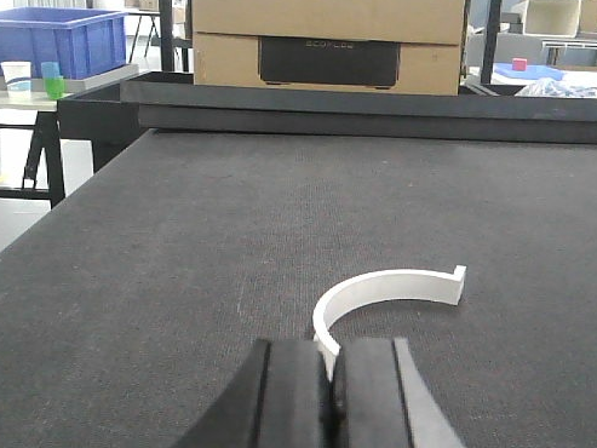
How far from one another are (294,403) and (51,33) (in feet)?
5.790

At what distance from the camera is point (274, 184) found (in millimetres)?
790

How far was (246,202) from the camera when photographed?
71.5cm

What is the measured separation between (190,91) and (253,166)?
297 mm

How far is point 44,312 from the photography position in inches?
17.66

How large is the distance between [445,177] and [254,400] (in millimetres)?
785

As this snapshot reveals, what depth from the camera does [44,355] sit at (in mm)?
396

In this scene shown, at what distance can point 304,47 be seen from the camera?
43.16 inches

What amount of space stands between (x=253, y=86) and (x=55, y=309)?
740 mm

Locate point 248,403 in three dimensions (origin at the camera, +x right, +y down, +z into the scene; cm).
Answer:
(-0.7, 2.7, 9.1)

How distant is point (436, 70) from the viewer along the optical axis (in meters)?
1.106

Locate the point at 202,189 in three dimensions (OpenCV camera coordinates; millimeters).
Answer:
(-120, -44, 759)

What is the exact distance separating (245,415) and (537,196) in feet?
2.443

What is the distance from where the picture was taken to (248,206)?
0.701 m

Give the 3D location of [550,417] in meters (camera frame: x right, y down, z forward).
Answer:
(0.148, 0.113, 0.352)

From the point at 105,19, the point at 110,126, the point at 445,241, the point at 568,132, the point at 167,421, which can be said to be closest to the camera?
the point at 167,421

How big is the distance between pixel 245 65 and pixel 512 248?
2.211 feet

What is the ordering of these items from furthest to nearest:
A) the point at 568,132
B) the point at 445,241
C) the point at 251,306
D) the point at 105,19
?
the point at 105,19 → the point at 568,132 → the point at 445,241 → the point at 251,306

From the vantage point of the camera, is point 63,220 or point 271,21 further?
point 271,21

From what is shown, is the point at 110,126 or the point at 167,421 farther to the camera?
the point at 110,126

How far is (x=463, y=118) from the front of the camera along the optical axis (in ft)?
3.646

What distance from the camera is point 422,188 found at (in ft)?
2.579
